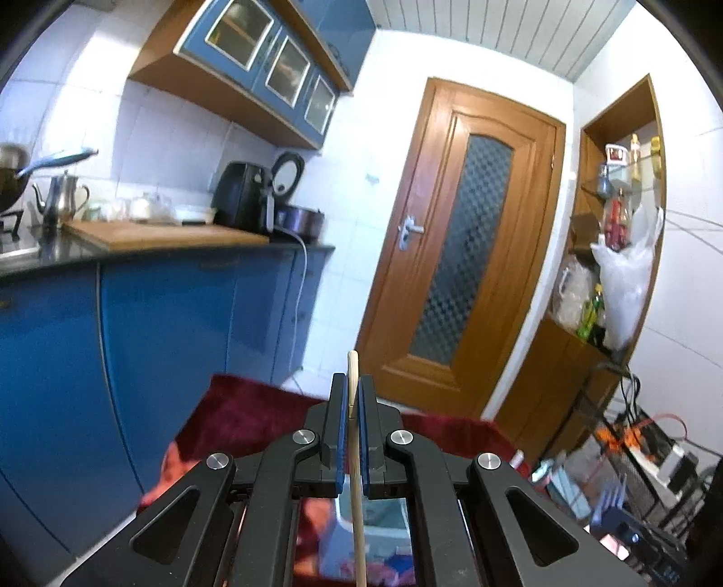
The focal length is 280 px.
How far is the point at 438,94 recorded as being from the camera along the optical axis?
1.167 m

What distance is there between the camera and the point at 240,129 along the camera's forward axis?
1097 mm

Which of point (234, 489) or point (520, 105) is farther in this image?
point (520, 105)

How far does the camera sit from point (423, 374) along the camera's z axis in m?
1.513

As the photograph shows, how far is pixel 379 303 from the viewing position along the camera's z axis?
1.490 metres

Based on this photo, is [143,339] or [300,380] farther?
[300,380]

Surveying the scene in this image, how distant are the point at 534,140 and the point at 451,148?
517mm

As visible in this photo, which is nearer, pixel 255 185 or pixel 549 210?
pixel 255 185

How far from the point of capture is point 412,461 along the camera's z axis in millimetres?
68

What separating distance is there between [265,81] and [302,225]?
2.344 ft

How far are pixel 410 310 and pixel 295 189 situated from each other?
95.3 centimetres

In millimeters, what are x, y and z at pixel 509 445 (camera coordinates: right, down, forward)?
(309, 275, 451)

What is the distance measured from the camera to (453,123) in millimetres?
1191

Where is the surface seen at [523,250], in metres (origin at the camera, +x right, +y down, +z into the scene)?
(0.886, -0.308, 1.259)

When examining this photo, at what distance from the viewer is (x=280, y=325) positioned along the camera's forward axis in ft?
4.069

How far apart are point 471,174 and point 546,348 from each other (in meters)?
0.937

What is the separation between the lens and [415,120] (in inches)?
48.94
